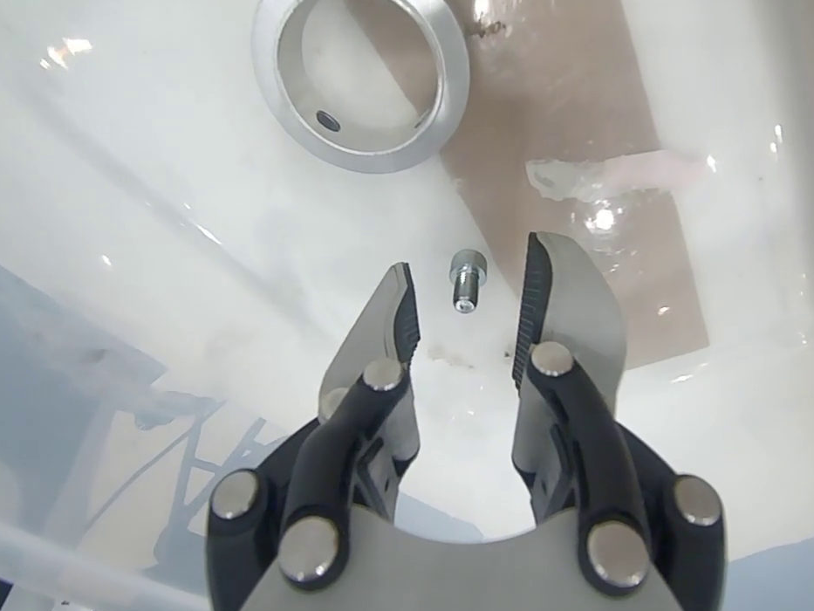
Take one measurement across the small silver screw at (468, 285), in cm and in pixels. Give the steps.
Physical size ~ 2.2 cm
Endpoints: (468, 249), (468, 313)
Apparent size = 313 - 249 = 64 px
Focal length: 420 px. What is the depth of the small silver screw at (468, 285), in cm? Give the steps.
Distance = focal length * physical size / apparent size = 420 * 2.2 / 64 = 14.4 cm
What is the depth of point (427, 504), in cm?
27.5
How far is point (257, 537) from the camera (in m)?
0.064
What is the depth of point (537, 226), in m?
0.139
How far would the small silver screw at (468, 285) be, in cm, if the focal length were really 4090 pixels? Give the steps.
Distance = focal length * physical size / apparent size = 4090 * 2.2 / 64 = 140.6 cm
